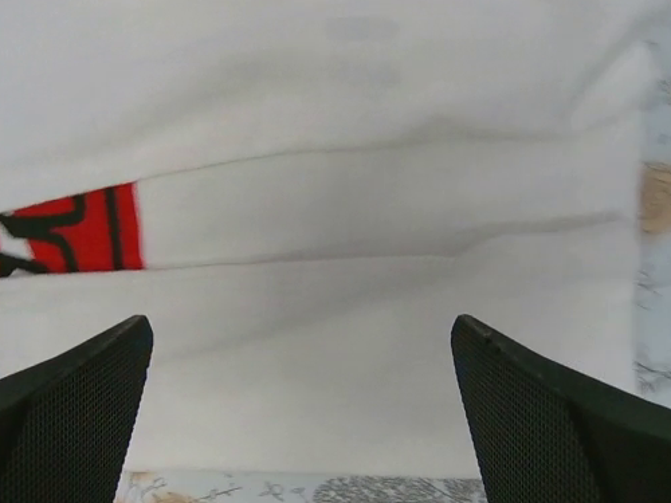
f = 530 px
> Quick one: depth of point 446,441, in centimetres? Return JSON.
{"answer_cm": 25.2}
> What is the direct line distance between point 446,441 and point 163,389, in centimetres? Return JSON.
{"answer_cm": 14.3}
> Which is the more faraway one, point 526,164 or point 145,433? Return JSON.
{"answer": "point 145,433"}
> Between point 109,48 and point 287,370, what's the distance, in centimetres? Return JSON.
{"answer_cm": 17.2}
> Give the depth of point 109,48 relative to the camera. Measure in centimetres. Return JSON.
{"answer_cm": 23.7}
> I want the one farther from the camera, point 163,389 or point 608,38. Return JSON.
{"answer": "point 163,389"}
